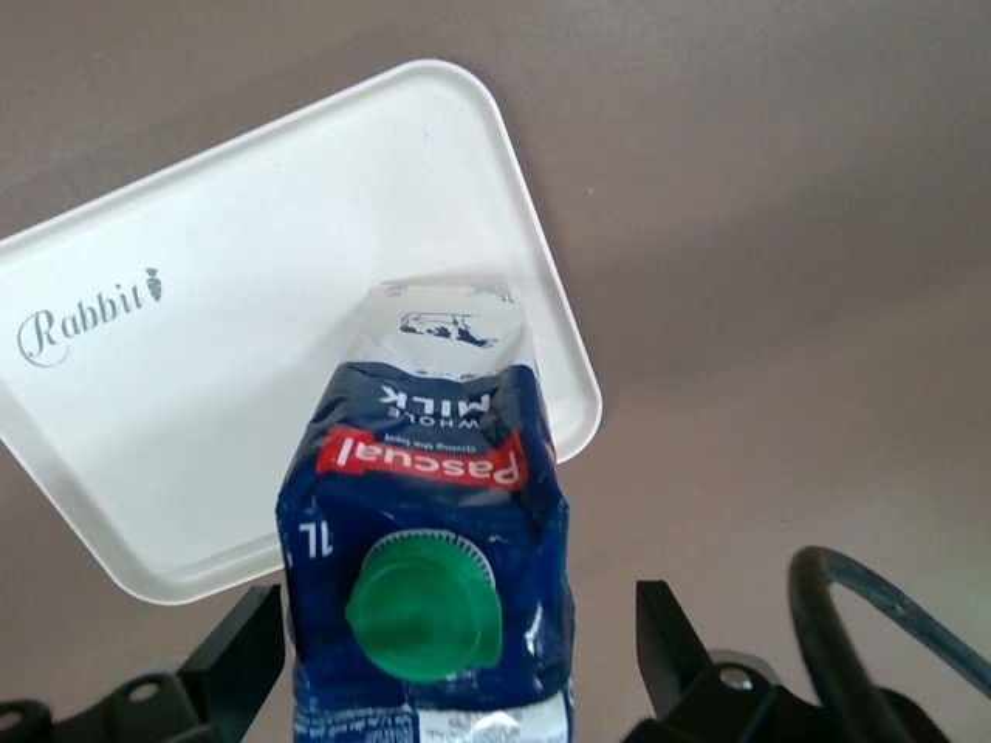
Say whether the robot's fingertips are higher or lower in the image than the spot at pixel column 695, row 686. In the image, the robot's fingertips appear higher than the spot at pixel column 695, row 686.
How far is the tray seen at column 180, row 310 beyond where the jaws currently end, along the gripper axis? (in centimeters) 15.2 cm along the approach axis.
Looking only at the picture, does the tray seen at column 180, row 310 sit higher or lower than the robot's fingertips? The tray seen at column 180, row 310 is higher in the picture.
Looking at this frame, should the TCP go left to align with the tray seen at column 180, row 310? Yes
